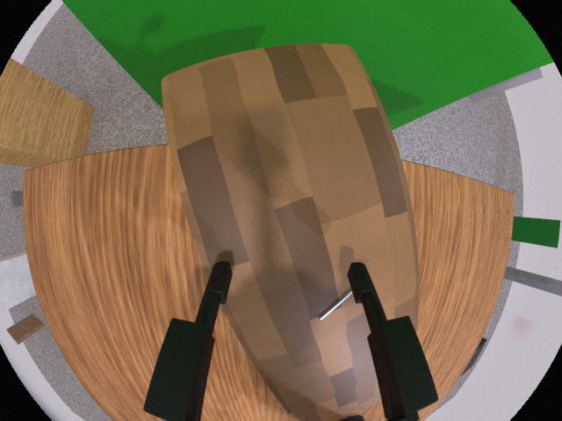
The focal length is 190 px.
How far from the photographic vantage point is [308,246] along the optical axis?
0.173 metres

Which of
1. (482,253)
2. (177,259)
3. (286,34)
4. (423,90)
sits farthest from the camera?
(423,90)

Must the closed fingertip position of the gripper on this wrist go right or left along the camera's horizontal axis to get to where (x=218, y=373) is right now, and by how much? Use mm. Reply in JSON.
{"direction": "left", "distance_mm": 84}

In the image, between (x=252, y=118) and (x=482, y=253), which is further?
(x=482, y=253)

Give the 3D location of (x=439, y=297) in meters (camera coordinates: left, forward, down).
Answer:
(-0.246, 0.207, 0.136)

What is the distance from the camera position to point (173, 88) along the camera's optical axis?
14.8cm

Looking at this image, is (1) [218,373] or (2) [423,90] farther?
(2) [423,90]

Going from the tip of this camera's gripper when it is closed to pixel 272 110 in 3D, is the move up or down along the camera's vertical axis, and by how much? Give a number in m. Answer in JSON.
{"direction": "up", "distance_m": 0.140}

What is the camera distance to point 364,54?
0.369 metres

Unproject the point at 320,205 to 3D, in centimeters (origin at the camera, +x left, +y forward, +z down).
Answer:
(-3.6, 17.2, -0.4)

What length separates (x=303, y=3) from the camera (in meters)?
0.229

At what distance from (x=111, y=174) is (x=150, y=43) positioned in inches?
17.64

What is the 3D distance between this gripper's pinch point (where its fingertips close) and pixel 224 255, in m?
0.061

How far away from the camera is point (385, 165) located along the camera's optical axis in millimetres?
180

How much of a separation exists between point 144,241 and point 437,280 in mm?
370

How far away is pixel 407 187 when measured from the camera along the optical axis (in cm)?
18.6

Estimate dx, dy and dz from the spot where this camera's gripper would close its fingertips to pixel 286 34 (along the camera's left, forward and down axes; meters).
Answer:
(-0.006, 0.183, -0.473)

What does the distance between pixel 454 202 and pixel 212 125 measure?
0.323 metres

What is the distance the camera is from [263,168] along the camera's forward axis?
164 mm

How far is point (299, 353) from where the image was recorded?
0.178 m

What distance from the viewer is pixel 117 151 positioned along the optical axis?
0.143m

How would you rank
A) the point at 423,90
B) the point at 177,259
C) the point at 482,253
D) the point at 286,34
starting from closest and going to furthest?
the point at 177,259 → the point at 482,253 → the point at 286,34 → the point at 423,90

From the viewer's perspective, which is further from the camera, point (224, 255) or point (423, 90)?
point (423, 90)

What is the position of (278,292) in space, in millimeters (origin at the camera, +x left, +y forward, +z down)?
(2, 171, 77)

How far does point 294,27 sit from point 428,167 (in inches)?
16.39

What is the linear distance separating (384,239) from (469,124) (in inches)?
82.27

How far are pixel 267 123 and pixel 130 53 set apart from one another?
1.815 feet
